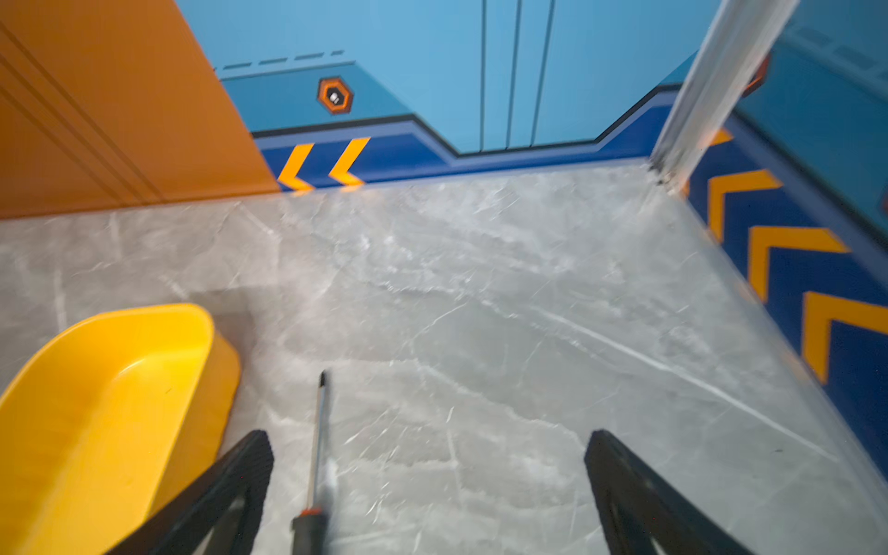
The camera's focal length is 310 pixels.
Q1. If one arm comes in from the left edge of the photo and another from the right, which arm is farther from the yellow bin @ [115, 407], left or right?
[A] left
[B] right
A1. [B] right

Q2. Is the right half of the image free of the part of the yellow bin @ [115, 407]?
[A] no
[B] yes
A2. [B] yes

Q3. Splitting the photo down the middle, which half would be safe to throw away if the screwdriver @ [310, 525] is needed, right or left?
[A] left
[B] right
A3. [B] right

